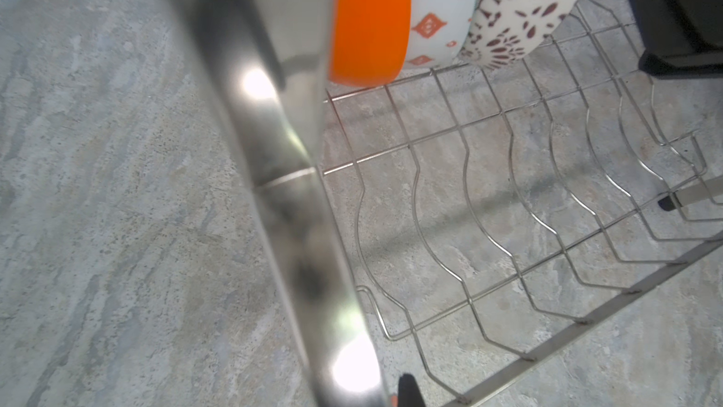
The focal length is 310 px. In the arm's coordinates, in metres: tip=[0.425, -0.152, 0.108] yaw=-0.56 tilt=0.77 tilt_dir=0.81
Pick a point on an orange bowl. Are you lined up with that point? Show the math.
Orange bowl: at (371, 29)
Where the gripper would land if it went straight down: (366, 394)
Gap right in the image ≈ -0.001 m
Gap up in the image ≈ 0.114 m
Image right, in the arm's axes = (cos(yaw), sin(yaw)) = (cos(-0.56), sin(-0.56)) = (0.847, -0.531)
Image up, in the arm's axes = (-sin(yaw), cos(yaw)) = (0.531, 0.847)
Move = gap right × image right + gap up × image up = -0.001 × (0.847, -0.531) + 0.114 × (0.531, 0.847) = (0.060, 0.097) m
New position = tip + move = (0.425, -0.152) + (0.060, 0.097) = (0.485, -0.055) m
Length of the move = √(0.060² + 0.097²) = 0.114 m
Lined up (within 0.02 m)? 0.114 ≥ 0.02, so no
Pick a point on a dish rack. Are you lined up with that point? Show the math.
Dish rack: at (535, 274)
Where the gripper would land if it went straight down: (366, 394)
Gap right in the image ≈ 0.147 m
Gap up in the image ≈ 0.045 m
Image right, in the arm's axes = (cos(yaw), sin(yaw)) = (cos(-0.56), sin(-0.56)) = (0.847, -0.531)
Image up, in the arm's axes = (-sin(yaw), cos(yaw)) = (0.531, 0.847)
Move = gap right × image right + gap up × image up = 0.147 × (0.847, -0.531) + 0.045 × (0.531, 0.847) = (0.148, -0.040) m
New position = tip + move = (0.425, -0.152) + (0.148, -0.040) = (0.573, -0.192) m
Length of the move = √(0.148² + (-0.040)²) = 0.153 m
Lined up (within 0.02 m)? 0.153 ≥ 0.02, so no
